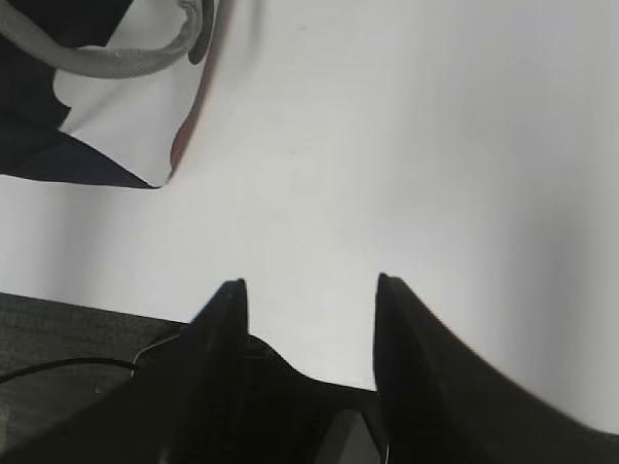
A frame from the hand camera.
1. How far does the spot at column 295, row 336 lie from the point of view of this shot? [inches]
roughly 15.0 in
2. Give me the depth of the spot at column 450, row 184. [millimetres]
roughly 361 mm
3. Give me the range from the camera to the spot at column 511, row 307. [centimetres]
roughly 34.9 cm
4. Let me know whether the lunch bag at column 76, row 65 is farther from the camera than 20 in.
no
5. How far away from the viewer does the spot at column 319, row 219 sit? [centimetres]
roughly 38.1 cm
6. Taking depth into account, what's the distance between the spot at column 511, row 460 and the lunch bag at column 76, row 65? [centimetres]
roughly 26.7 cm
